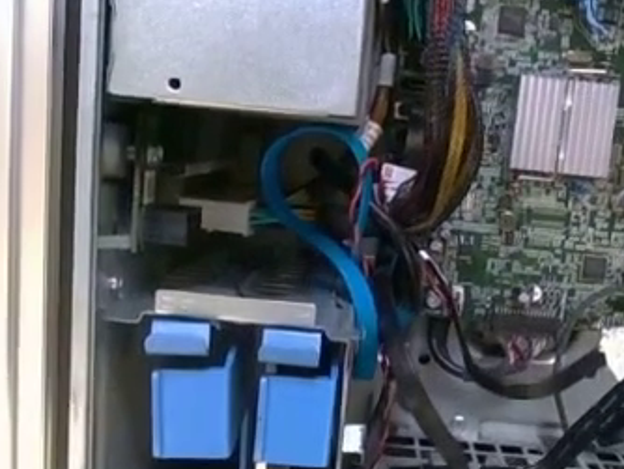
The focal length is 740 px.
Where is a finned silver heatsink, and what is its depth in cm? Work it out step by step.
Pixel: (565, 126)
Opposite edges: (516, 123), (613, 128)
Span in pixels = sqrt((613 - 516)**2 + (128 - 123)**2) = 97 px
Physical span ~ 4.2 cm
Distance from the camera = focal length * physical span / span in pixels = 740 * 4.2 / 97 = 32.0 cm
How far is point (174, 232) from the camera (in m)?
0.214
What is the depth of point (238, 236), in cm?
26.0
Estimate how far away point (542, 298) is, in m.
0.341
